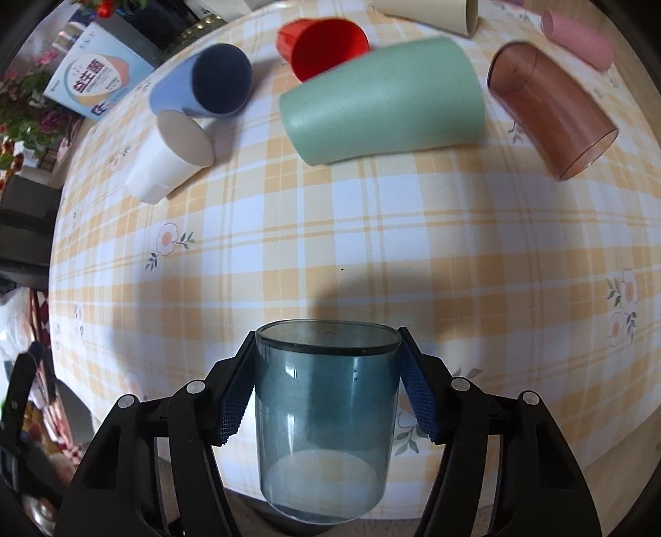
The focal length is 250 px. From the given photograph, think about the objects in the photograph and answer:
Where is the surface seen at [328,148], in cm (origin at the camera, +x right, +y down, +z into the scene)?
(0.1, -7.1, 13.2)

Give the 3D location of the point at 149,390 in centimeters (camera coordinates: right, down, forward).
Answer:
(-17.5, 11.5, 19.0)

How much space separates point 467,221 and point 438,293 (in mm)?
49

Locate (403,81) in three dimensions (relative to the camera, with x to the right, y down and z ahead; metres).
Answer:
(0.037, -0.094, 0.094)

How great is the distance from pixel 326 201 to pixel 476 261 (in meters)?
0.10

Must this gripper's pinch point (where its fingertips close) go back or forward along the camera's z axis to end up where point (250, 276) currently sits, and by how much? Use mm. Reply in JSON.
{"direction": "forward", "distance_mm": 41}

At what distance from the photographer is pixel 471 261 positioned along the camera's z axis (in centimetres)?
13.6

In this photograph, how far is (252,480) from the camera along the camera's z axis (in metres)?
0.15

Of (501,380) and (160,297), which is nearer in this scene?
(501,380)

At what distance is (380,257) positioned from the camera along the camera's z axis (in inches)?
5.90

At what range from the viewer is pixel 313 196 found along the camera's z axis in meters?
0.16

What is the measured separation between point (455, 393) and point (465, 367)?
0.08 meters

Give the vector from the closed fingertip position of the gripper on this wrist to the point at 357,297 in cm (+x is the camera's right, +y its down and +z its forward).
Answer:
(1.7, -2.3, 2.2)

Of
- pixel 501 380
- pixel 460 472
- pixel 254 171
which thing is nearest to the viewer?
pixel 460 472

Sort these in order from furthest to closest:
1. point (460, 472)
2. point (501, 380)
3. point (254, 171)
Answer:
point (254, 171)
point (501, 380)
point (460, 472)

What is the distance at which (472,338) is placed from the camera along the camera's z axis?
0.13 m

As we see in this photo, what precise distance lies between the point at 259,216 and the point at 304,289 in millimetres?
62

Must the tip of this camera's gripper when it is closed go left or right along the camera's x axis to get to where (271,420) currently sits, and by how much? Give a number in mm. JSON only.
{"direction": "left", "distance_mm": 22}

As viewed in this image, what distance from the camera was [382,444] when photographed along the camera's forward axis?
0.274ft

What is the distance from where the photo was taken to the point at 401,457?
13.2 centimetres

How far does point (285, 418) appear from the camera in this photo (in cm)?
8.2

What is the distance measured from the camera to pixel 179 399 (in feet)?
0.21

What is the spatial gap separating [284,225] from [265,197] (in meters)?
0.03

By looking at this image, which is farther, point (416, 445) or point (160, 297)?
point (160, 297)

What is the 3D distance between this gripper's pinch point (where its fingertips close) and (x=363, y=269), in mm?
50

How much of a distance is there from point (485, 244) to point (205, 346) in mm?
208

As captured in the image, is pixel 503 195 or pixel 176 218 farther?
pixel 176 218
